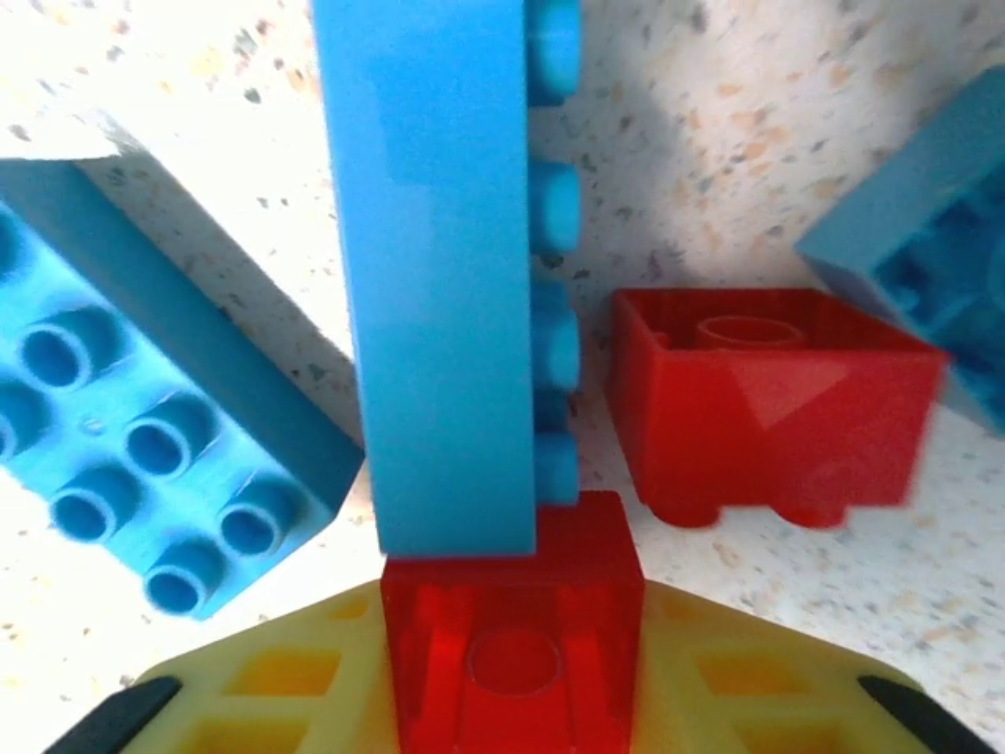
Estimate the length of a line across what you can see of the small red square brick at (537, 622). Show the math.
Physical span ≈ 3.1 cm
Edges: (385, 622), (639, 622)
Apparent span = 639 − 385 = 254 px
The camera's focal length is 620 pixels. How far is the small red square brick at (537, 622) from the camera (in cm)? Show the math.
Depth = focal length × physical span / apparent span = 620 × 3.1 / 254 = 7.6 cm
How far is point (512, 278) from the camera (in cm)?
6.2
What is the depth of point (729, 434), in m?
0.069
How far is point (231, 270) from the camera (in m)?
0.094
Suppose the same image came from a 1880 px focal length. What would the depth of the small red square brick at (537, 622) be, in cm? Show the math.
Depth = focal length × physical span / apparent span = 1880 × 3.1 / 254 = 22.9 cm
